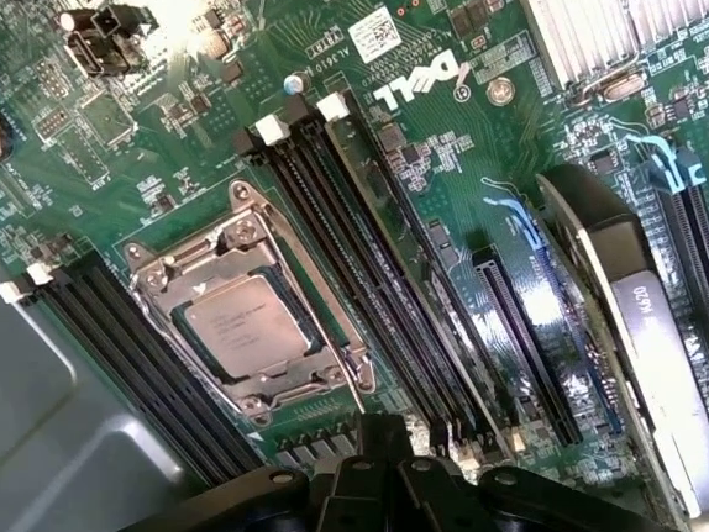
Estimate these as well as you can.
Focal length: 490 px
- pixel x=348, y=146 z-depth: 14.1 centimetres
- distance camera to pixel x=676, y=73: 14.1 centimetres
- depth to pixel x=84, y=523: 20.0 centimetres
- estimated depth of pixel x=423, y=291: 17.7 centimetres
- pixel x=479, y=517 camera range: 8.2 centimetres
